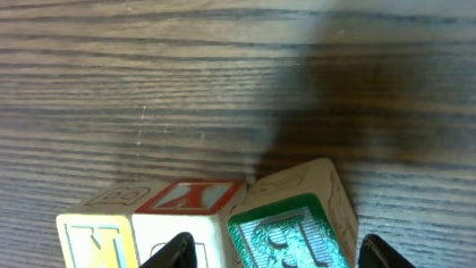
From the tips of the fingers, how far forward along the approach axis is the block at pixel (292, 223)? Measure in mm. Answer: Roughly 9 millimeters.
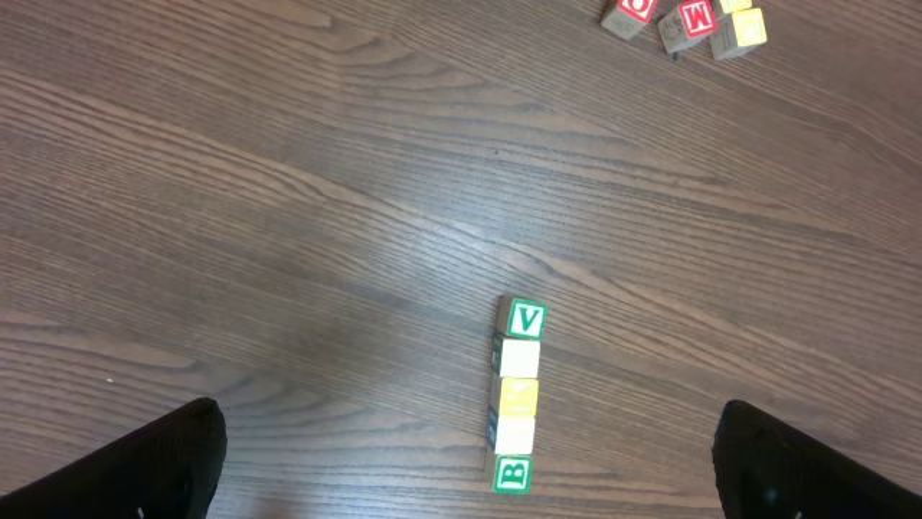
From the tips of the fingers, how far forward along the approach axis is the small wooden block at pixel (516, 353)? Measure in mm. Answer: Roughly 225 millimeters.
